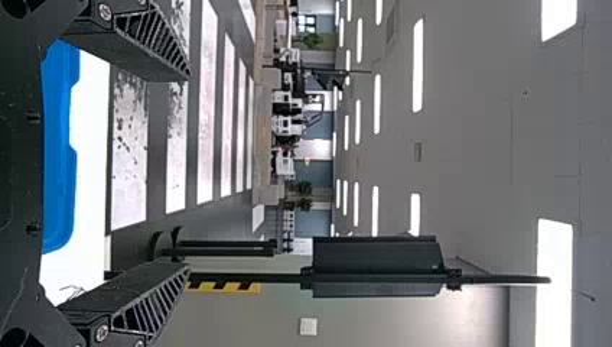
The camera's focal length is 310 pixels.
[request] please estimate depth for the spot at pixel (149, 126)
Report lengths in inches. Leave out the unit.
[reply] 86.5
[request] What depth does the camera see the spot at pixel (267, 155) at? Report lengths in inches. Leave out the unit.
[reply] 285.9
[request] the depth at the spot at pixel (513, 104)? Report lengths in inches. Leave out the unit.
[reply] 93.6
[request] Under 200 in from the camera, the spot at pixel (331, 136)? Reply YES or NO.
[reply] NO
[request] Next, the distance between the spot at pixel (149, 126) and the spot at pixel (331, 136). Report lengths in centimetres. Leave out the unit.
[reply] 1088.2
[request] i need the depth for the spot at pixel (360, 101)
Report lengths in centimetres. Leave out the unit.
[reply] 855.8
